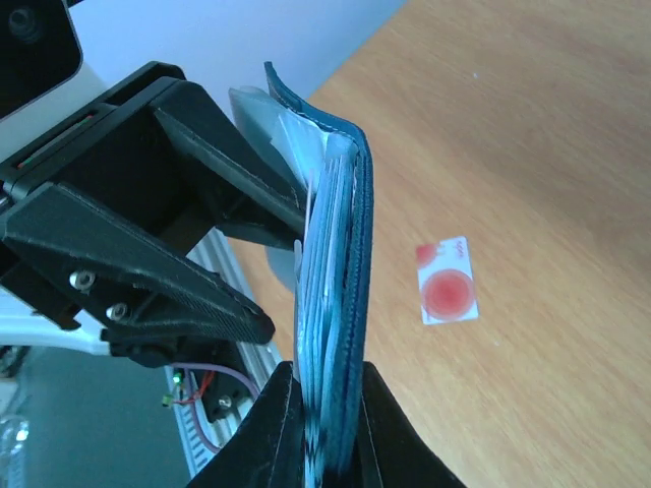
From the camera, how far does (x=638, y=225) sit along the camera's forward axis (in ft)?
1.097

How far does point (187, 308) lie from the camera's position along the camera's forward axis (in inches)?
5.31

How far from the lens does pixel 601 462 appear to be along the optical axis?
0.957 feet

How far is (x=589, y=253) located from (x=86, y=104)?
382mm

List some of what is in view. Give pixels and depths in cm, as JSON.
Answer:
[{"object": "card holder", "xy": [351, 254], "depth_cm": 7.5}]

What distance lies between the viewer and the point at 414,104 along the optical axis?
1.676 ft

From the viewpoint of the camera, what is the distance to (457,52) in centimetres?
50.6

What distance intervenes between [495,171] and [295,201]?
0.356 m

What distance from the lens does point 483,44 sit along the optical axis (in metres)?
0.489

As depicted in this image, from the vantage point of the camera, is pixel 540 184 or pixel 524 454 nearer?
pixel 524 454

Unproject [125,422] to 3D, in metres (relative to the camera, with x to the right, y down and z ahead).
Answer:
(-0.281, 0.259, 0.565)

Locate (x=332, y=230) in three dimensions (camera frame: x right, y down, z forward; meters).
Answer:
(0.002, -0.002, 0.079)

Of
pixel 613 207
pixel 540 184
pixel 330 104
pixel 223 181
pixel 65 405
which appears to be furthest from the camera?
pixel 65 405

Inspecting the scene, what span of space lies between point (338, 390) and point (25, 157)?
128 mm

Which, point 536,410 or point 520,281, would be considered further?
point 520,281

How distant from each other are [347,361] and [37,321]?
0.413m

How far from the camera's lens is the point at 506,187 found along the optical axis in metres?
0.407

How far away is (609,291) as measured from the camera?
0.328 metres
